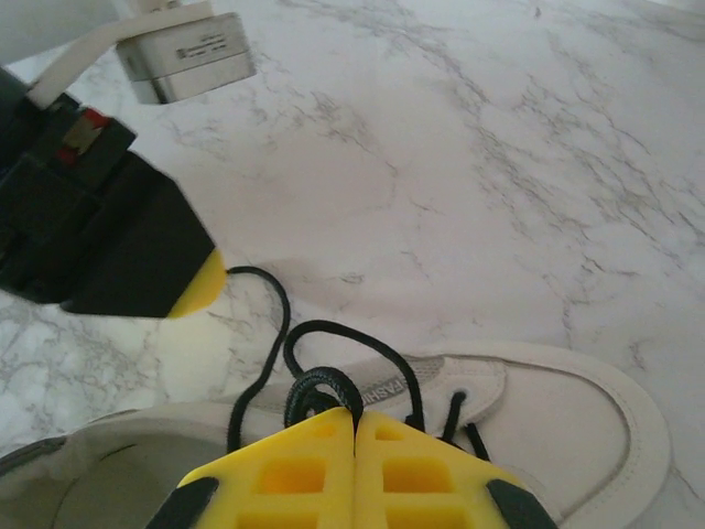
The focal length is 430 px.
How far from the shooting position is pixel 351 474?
0.216 feet

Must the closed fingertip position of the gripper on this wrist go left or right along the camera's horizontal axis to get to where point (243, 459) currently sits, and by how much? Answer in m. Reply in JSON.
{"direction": "left", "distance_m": 0.018}

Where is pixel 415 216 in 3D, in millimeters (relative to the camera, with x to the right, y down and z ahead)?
(41, -33, 281)

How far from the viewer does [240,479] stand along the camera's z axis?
2.54 inches

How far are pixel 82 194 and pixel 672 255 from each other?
29.1 cm

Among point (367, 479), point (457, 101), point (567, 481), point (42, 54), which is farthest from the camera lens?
point (42, 54)

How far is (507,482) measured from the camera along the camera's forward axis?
6.4 centimetres

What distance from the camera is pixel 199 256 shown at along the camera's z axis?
0.572ft

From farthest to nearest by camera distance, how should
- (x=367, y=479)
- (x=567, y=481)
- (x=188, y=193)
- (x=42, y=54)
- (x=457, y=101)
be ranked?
(x=42, y=54)
(x=457, y=101)
(x=188, y=193)
(x=567, y=481)
(x=367, y=479)

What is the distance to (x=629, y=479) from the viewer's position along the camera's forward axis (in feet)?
0.592

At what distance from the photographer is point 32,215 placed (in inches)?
4.87

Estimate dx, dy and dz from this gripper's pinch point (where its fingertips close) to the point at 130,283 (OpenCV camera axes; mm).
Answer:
(-82, -30, 66)

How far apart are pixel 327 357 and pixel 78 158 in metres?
0.143

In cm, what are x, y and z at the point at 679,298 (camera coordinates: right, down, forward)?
(17.5, 1.6, 23.0)

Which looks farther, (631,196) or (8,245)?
(631,196)

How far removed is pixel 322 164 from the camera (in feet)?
1.046

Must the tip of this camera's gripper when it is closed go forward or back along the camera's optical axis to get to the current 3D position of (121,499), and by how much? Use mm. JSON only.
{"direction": "forward", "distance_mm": 56}

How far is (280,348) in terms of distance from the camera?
0.761ft

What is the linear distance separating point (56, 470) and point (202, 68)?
0.472 feet

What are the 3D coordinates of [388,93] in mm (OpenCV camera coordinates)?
(31, -149, 367)

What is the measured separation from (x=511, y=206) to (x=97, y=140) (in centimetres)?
23.3

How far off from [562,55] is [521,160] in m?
0.150

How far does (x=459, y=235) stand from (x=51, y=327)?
0.819 feet

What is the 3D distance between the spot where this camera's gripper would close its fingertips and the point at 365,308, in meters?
0.150

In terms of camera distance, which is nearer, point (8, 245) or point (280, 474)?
point (280, 474)

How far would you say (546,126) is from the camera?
12.76 inches
